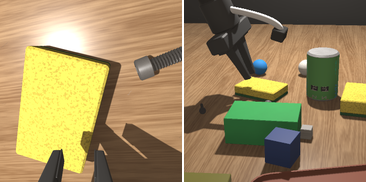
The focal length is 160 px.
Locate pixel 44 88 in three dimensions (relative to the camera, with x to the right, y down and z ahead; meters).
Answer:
(-0.040, -0.002, 0.140)

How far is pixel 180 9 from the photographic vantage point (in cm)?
13.0

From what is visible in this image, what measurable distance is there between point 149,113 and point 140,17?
0.287 ft

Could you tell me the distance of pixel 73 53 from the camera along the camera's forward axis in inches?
6.05

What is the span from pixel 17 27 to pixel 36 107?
0.08 metres

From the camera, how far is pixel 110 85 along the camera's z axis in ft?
0.51

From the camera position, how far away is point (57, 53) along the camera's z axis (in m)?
0.13

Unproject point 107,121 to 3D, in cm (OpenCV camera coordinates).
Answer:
(1.7, 3.2, 16.7)

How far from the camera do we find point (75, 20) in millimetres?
145

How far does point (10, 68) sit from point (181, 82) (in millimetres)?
168

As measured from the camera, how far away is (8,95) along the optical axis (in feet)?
0.58

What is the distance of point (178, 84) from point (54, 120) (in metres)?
0.12

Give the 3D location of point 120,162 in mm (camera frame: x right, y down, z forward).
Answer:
(32, 78, 177)

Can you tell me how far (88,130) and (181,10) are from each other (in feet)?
0.41

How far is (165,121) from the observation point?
157mm

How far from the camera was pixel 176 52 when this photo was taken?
12.7 cm

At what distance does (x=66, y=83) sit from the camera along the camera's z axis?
136 mm
